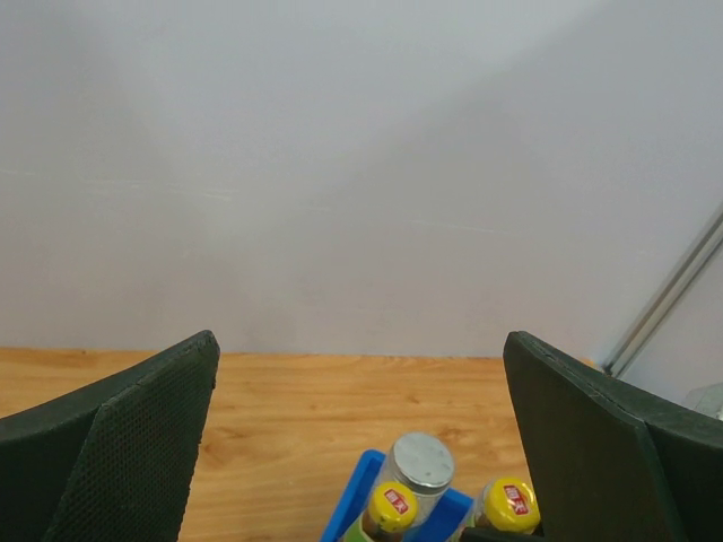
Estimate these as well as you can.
<question>the bottle seen at 383,518 less than 40cm from the end effector fingertips
(yes/no)</question>
<answer>Yes</answer>
<question>Need to know: does aligning with the blue divided tray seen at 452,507 require a leftward move of the jaws? (yes/no)</question>
<answer>No</answer>
<question>Could you estimate how far the grey-lidded jar is from the fingertips of the gripper in centimetres?</question>
<answer>That's about 30.6cm.</answer>
<question>Is the gripper going to be short of the blue divided tray even after moving 9cm in the direction it points? (yes/no)</question>
<answer>No</answer>
